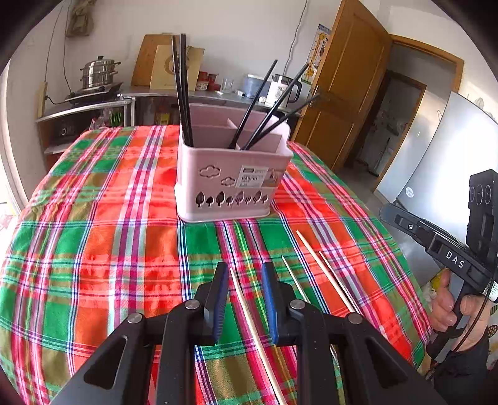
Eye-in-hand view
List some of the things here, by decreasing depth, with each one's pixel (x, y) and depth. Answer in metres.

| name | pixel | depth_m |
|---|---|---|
| clear drinking glass | [227, 83] | 1.188 |
| white electric kettle | [280, 83] | 0.996 |
| pink plastic basket | [215, 182] | 0.232 |
| black chopstick | [186, 138] | 0.196 |
| light wooden chopstick | [270, 375] | 0.138 |

